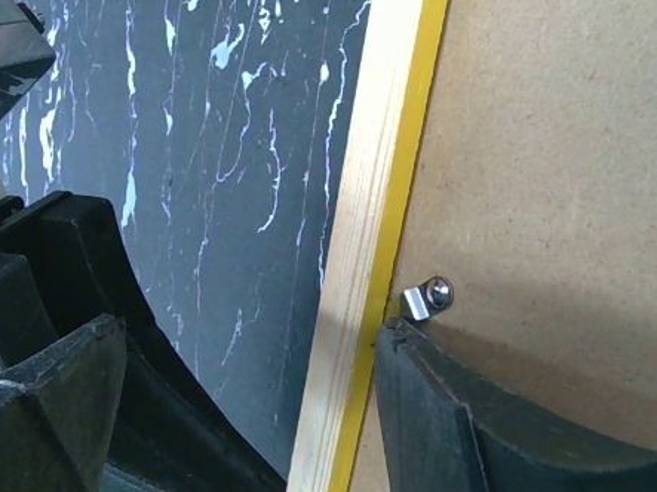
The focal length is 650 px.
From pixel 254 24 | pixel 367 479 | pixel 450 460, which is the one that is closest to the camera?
pixel 450 460

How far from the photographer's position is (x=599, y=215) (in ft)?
0.381

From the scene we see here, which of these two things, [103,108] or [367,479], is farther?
[103,108]

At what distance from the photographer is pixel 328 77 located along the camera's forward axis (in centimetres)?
18.2

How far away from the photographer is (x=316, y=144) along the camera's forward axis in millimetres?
188

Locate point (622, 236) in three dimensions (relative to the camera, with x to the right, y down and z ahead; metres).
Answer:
(0.050, -0.002, 0.113)

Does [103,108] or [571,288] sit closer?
[571,288]

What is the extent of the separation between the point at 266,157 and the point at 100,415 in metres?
0.107

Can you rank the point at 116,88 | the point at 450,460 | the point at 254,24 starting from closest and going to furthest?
the point at 450,460 < the point at 254,24 < the point at 116,88

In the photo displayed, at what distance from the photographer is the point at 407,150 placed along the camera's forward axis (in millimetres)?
143

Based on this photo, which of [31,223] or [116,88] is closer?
[31,223]

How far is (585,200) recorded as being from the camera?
11.8cm

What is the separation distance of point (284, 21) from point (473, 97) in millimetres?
84

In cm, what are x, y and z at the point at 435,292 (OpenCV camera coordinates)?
(2.3, 1.0, 14.4)

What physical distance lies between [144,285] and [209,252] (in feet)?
0.201

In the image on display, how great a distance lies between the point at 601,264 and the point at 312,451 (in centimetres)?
9.0

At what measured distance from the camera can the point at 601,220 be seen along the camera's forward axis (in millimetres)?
116

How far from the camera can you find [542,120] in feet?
0.404

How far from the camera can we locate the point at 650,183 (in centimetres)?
11.0

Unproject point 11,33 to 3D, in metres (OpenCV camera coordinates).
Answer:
(-0.068, -0.045, 0.132)

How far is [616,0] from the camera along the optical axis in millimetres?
111

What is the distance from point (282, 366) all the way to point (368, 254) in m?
0.074
